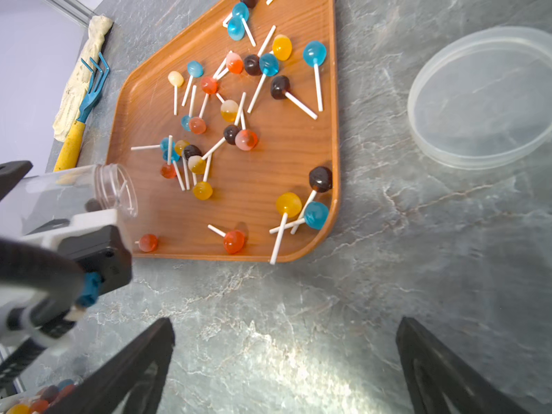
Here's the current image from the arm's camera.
- Using the camera on my hand, how far up or down is the lid at [494, 89] from where I point? (Unit: centimetres) Roughly is fine. Count up as positive.
= +8
- Is the gripper pointing at the wooden tray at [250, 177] tightly enough, meaning within 1.5 cm?
= No
- What's the sideways correction so the jaws line up with the lid at [494, 89]? (Unit: centimetres) Roughly is fine. Use signs: + is right.
= +9
- The lid at [494, 89] — depth? (Unit: centimetres) Roughly is fine.
= 10
